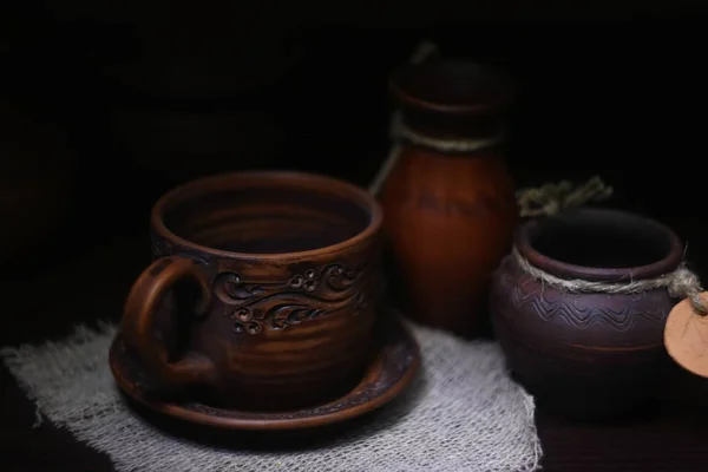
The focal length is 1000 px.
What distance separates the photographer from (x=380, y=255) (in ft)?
2.21

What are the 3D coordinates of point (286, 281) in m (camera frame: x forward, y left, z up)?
(0.61, 0.04, -0.03)

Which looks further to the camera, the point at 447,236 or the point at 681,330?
the point at 447,236

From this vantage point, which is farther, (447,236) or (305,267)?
(447,236)

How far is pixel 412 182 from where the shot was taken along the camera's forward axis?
0.75 meters

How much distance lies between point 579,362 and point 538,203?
0.45 feet

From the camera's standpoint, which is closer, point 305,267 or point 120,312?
point 305,267

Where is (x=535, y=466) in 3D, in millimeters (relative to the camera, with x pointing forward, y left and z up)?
(621, -112, -143)

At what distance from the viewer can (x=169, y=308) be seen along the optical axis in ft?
2.11

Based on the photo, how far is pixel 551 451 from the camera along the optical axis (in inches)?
25.3

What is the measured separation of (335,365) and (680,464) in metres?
0.23

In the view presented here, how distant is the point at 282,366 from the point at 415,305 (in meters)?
0.18

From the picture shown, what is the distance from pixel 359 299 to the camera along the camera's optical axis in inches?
25.5

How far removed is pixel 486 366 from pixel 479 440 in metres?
0.09

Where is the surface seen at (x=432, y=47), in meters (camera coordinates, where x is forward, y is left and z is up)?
(0.81, -0.06, 0.15)

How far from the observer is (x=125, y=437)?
646 mm

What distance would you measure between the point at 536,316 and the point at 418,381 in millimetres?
112

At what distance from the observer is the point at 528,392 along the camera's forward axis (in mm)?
697

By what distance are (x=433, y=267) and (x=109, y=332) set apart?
252mm

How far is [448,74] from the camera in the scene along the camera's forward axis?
78 cm

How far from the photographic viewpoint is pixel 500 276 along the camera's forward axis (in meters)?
0.69
